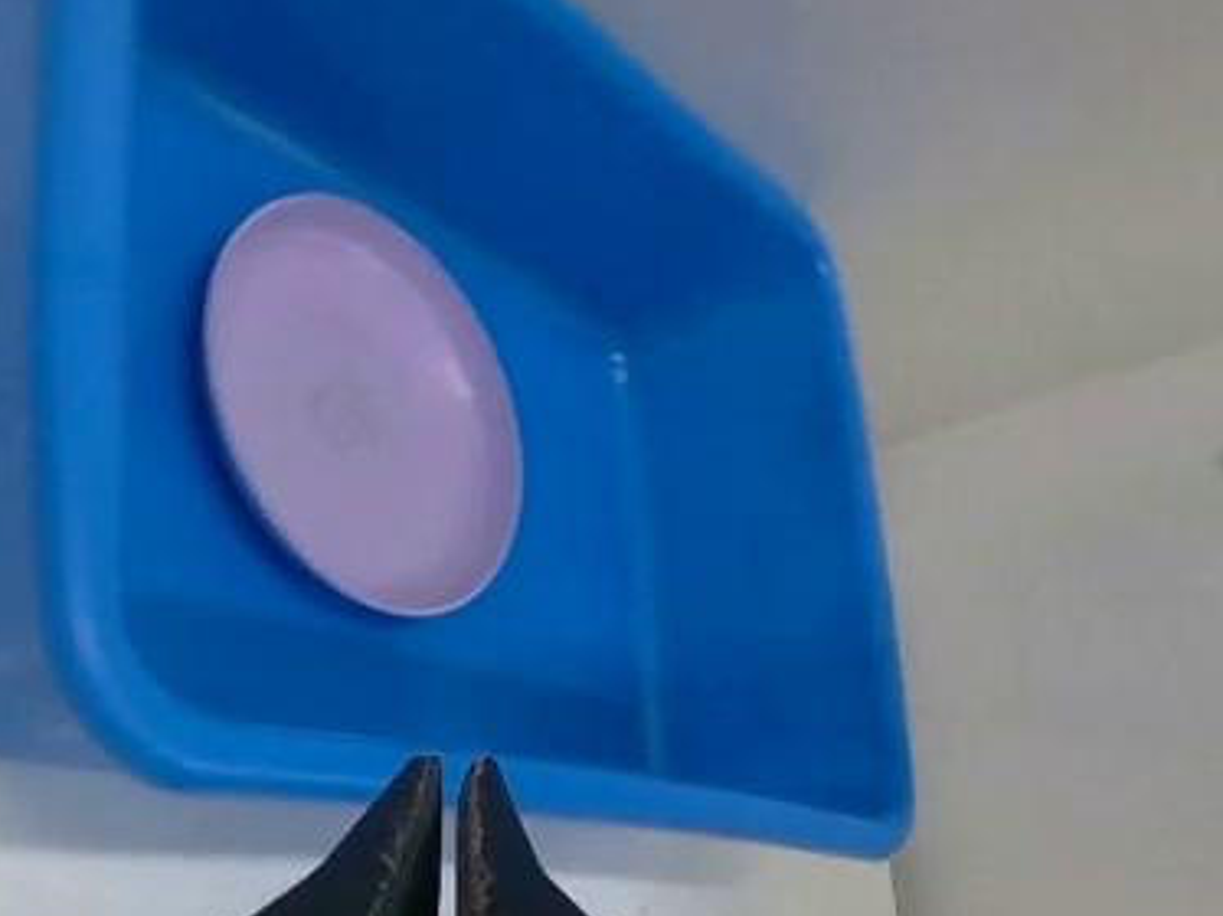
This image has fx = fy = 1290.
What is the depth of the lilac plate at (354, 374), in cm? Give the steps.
Physical size ≈ 19.7 cm
Opposite edges: (265, 208), (462, 603)
Size in pixels = √((462 − 265)² + (603 − 208)²) = 441 px
Distance = focal length × physical size / size in pixels = 1290 × 19.7 / 441 = 57.6 cm
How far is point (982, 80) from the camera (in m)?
0.646
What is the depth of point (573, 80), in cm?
59.7
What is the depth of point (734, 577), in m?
0.747
